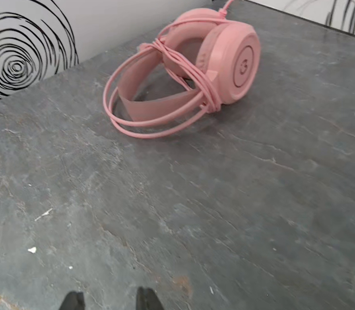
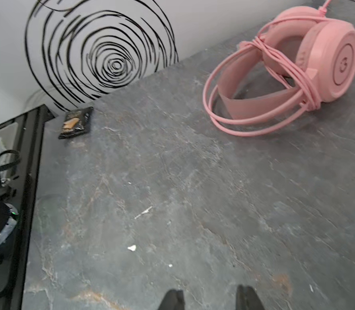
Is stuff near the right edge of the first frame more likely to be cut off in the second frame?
yes
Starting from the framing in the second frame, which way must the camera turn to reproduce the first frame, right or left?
right
